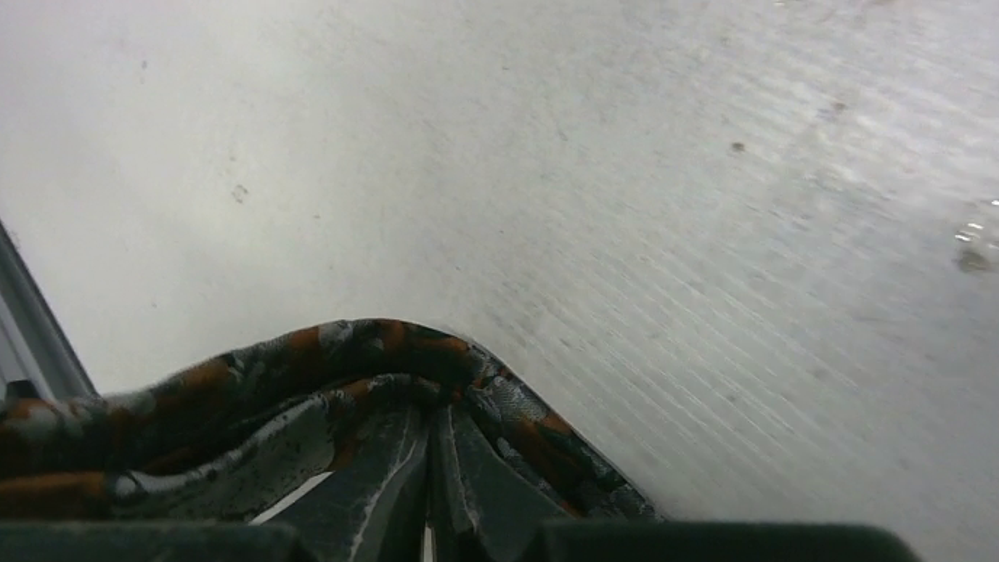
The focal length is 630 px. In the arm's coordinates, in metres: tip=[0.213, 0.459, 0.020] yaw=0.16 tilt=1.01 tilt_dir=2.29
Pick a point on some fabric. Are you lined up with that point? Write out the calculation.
Fabric: at (199, 448)
Spot straight below the gripper: (428, 416)
Error right in the image ≈ -0.003 m
Error up in the image ≈ 0.002 m
Image right, in the arm's axes = (cos(yaw), sin(yaw)) = (cos(0.16), sin(0.16)) = (0.987, 0.159)
Image up, in the arm's axes = (-sin(yaw), cos(yaw)) = (-0.159, 0.987)
Move = error right * image right + error up * image up = -0.003 * (0.987, 0.159) + 0.002 * (-0.159, 0.987) = (-0.003, 0.001) m
Goal = tip + move = (0.213, 0.459) + (-0.003, 0.001) = (0.210, 0.460) m
Distance to move = sqrt((-0.003)^2 + 0.001^2) = 0.003 m
Lined up (within 0.02 m)? 0.003 < 0.02, so yes
